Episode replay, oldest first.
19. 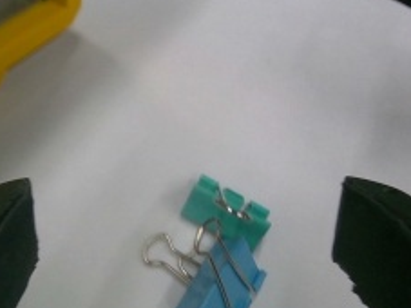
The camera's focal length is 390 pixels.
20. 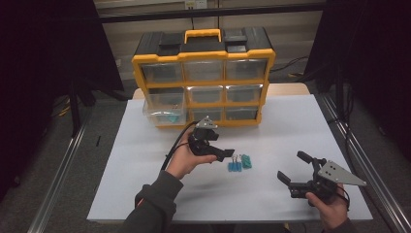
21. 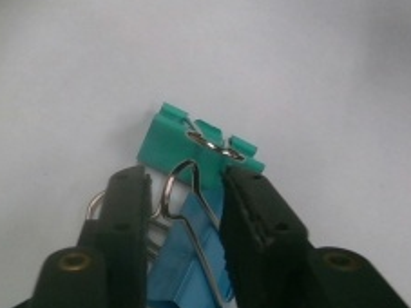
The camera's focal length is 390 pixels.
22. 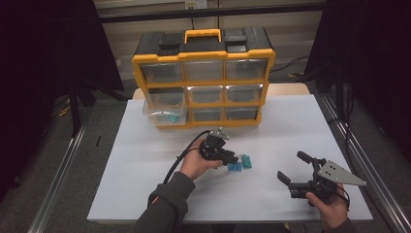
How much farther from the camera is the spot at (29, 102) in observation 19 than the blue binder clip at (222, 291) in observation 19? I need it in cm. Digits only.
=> 5.1
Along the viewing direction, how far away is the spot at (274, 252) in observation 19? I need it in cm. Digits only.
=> 20.8
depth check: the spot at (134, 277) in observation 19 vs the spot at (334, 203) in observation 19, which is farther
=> spot at (334, 203) in observation 19
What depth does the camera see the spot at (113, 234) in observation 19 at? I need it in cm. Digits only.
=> 18.6
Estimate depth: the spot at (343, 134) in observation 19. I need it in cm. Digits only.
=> 27.8
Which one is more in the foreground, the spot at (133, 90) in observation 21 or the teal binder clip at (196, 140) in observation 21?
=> teal binder clip at (196, 140) in observation 21
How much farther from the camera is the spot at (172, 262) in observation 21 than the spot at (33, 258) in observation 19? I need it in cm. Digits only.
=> 2.5
